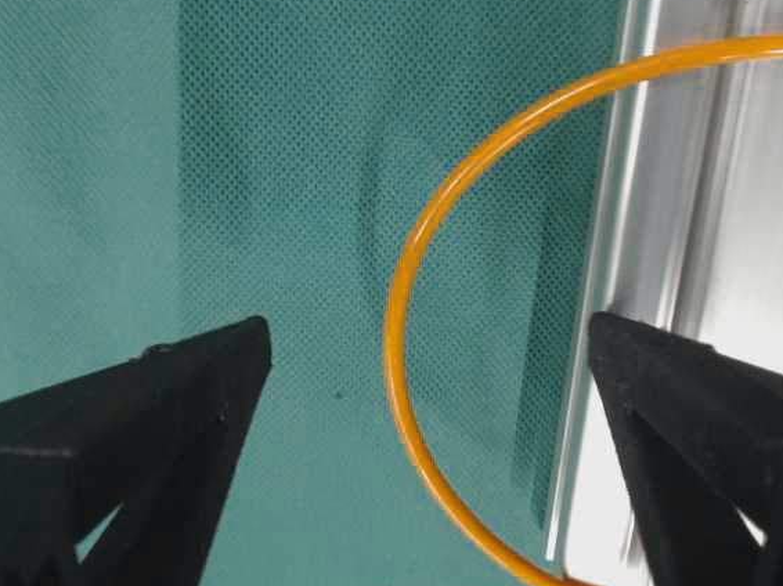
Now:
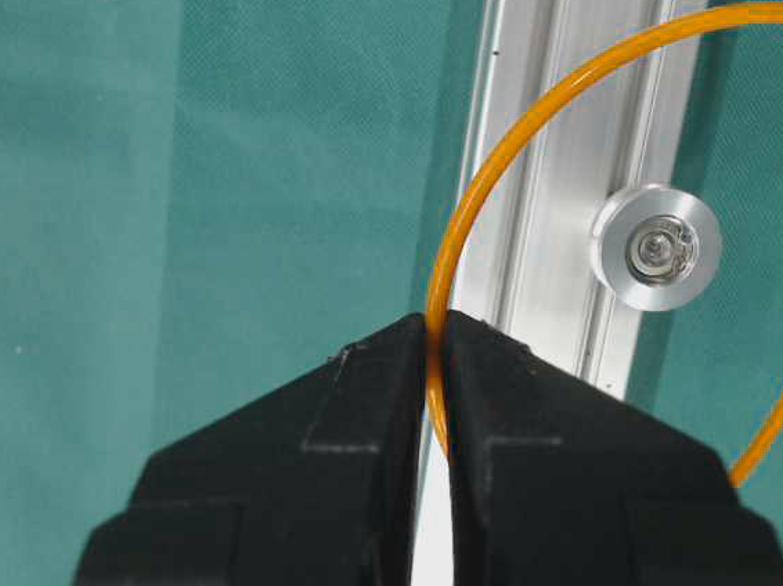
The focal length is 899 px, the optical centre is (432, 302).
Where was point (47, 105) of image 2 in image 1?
out of view
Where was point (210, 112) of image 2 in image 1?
out of view
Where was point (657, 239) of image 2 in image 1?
out of view
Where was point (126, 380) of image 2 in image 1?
[156, 118]
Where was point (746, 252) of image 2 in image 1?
out of view
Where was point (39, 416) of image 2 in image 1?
[36, 177]
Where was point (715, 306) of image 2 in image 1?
out of view
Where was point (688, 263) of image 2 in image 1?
out of view
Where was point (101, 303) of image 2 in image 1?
out of view
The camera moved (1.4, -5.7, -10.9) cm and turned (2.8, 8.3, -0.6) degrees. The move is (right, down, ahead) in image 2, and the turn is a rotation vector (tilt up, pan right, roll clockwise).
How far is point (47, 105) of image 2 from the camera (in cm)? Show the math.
Match in image 1: out of view, so can't triangulate
Depth by eye ~ 26.5 cm
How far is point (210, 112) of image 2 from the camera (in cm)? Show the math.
Match in image 1: out of view, so can't triangulate
Depth by eye ~ 27.0 cm
